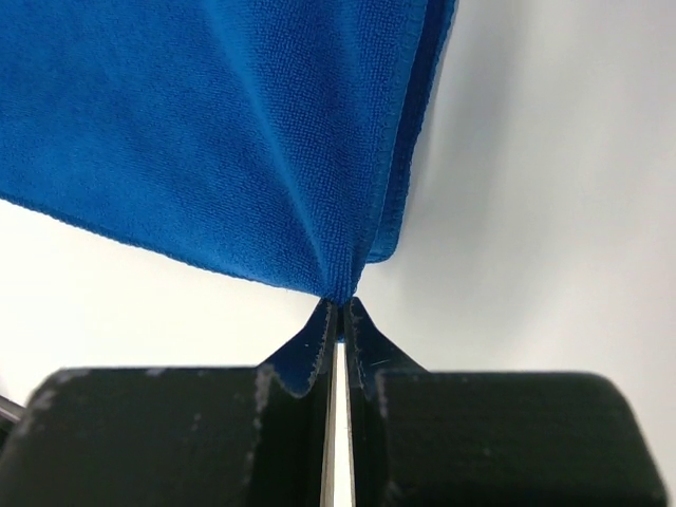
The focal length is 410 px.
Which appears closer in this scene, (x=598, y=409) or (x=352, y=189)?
(x=598, y=409)

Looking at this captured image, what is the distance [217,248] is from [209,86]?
74 millimetres

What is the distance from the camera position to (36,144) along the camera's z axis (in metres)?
0.20

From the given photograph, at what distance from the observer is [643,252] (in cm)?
16.1

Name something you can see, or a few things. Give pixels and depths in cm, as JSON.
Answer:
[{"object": "blue towel", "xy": [211, 127], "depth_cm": 18.8}]

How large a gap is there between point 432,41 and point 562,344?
0.469 ft

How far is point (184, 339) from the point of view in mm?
290

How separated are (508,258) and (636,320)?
0.06 meters

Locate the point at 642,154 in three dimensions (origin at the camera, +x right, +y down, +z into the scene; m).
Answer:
(0.111, -0.039, 0.151)

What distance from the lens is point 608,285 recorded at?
0.558 feet

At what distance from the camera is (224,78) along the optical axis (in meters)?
0.18

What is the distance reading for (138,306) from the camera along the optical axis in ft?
0.97

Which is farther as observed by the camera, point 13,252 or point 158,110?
point 13,252

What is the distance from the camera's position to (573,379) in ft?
0.12

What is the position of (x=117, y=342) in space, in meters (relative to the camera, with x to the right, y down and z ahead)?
(-0.181, 0.067, 0.323)

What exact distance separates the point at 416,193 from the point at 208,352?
0.18 m

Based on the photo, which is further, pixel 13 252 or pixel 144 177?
pixel 13 252

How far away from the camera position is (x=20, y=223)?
31.9cm
